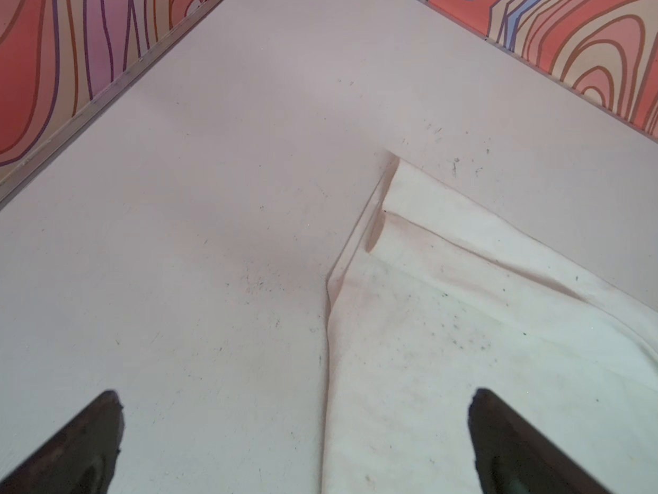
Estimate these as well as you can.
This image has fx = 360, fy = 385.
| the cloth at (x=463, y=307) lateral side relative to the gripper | right |
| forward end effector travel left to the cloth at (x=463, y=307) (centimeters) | 18 |
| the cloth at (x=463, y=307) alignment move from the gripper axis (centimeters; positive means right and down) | (15, 12) |
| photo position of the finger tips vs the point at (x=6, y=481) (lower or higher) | higher |
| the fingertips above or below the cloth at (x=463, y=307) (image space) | below |
